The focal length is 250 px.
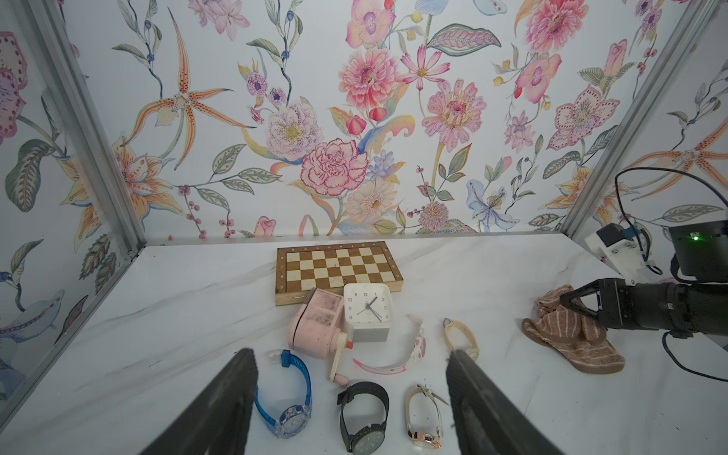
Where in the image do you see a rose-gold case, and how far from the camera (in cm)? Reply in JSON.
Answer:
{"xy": [427, 440], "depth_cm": 29.8}

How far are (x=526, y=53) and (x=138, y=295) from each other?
88.3cm

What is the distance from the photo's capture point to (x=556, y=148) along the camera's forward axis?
684 millimetres

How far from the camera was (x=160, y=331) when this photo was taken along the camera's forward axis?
39.2 centimetres

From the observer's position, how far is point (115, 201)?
0.524 meters

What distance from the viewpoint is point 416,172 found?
64.4cm

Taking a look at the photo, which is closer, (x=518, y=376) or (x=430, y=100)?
(x=518, y=376)

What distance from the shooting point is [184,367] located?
0.354 metres

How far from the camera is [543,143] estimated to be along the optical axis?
2.195ft

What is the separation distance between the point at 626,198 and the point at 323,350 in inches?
33.91

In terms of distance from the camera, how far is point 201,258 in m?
0.532

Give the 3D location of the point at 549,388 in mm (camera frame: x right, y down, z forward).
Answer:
(284, 234, 382)

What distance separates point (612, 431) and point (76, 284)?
864 millimetres

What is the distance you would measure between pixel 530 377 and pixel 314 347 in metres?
0.334

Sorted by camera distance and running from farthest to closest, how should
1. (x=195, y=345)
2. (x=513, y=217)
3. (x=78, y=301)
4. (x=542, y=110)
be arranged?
(x=513, y=217), (x=542, y=110), (x=78, y=301), (x=195, y=345)

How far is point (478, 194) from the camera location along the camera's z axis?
28.02 inches

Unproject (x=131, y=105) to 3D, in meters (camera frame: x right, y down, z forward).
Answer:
(-0.425, -0.202, 0.472)

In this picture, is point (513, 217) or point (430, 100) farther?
point (513, 217)
